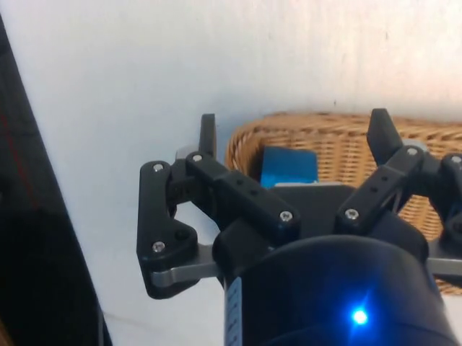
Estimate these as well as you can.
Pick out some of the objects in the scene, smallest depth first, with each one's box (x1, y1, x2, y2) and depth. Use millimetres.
1. blue box: [261, 146, 318, 188]; 389 mm
2. wicker basket: [225, 113, 462, 294]; 414 mm

